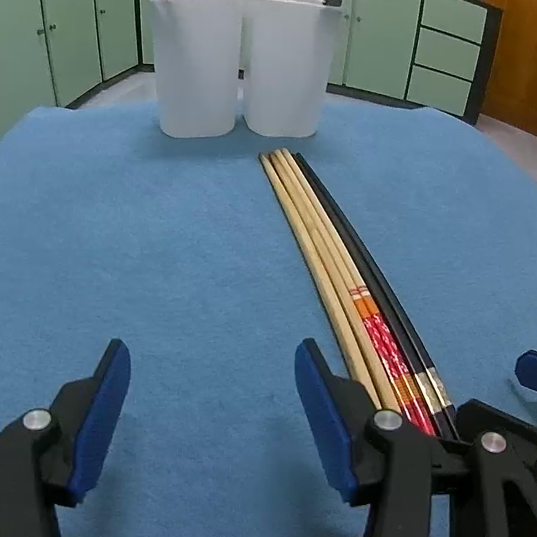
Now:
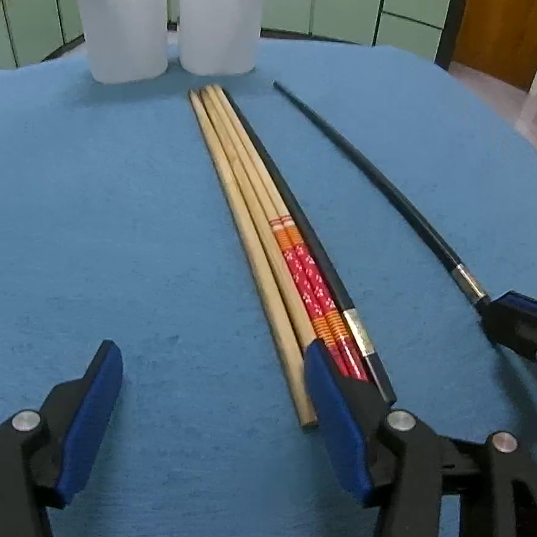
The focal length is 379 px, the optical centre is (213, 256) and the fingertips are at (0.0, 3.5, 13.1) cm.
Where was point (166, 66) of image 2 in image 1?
[233, 125]
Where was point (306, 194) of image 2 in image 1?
[377, 265]
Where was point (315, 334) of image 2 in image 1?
[393, 395]
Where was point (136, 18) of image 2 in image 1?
[210, 75]
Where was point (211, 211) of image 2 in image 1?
[290, 277]
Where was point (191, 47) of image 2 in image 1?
[259, 107]
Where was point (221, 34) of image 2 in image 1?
[289, 98]
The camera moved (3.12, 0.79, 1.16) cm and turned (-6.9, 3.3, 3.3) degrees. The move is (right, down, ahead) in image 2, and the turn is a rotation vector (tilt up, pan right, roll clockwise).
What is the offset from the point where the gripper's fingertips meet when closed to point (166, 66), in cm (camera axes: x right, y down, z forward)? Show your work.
In image 1: (233, 125)
Lens distortion: too large to triangulate
Depth ≈ 28.8 cm
Right of the camera ≈ -4.0 cm
Down from the camera ≈ -15.9 cm
Offset = (right, down, depth) − fingertips = (-4.0, -15.9, 28.8) − (0.0, 3.5, 13.1) = (-4.0, -19.4, 15.7) cm
Would closing now pinch that exact spot? no
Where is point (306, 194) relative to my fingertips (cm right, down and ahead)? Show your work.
In image 1: (377, 265)
Lens distortion: too large to triangulate
Depth ≈ 18.9 cm
Right of the camera ≈ 4.8 cm
Down from the camera ≈ -3.2 cm
Offset = (right, down, depth) − fingertips = (4.8, -3.2, 18.9) − (0.0, 3.5, 13.1) = (4.8, -6.7, 5.8) cm
Would closing now pinch that exact spot? no
